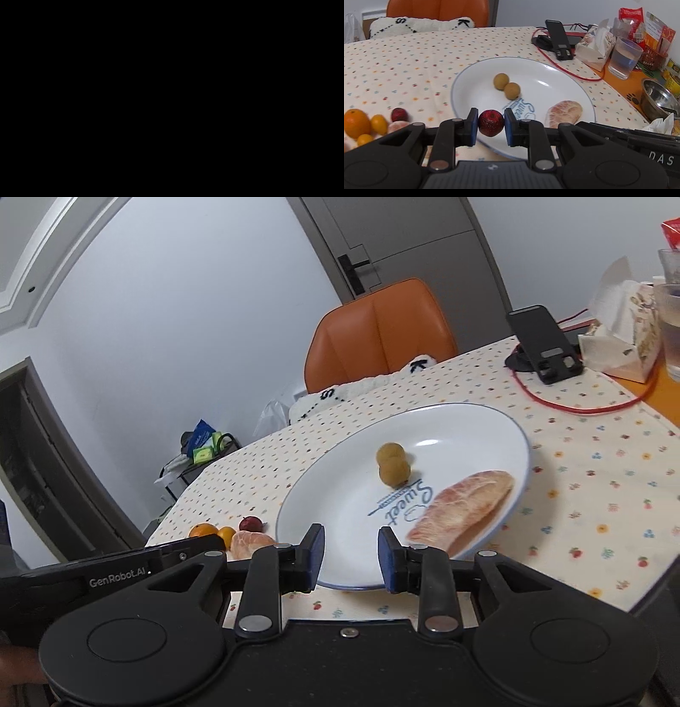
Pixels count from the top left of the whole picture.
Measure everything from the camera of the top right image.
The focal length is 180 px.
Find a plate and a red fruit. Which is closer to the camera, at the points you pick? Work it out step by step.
Plate: at (542, 72), depth ≈ 31.5 cm
Red fruit: at (491, 122), depth ≈ 13.3 cm
Depths: 13.3 < 31.5
Closer: red fruit
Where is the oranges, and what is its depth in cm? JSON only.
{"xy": [355, 122], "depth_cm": 16.5}
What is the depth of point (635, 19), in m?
0.503
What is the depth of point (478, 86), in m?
0.280
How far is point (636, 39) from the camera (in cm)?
51.5
